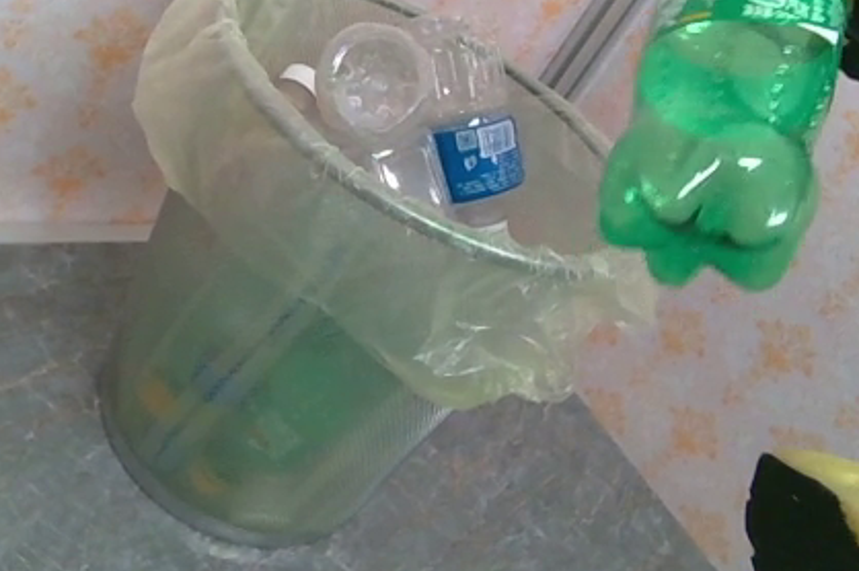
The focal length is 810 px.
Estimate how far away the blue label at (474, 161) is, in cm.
53.3
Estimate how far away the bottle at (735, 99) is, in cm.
23.7
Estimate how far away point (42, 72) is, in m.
0.58
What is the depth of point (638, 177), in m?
0.24
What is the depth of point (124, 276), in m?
0.64
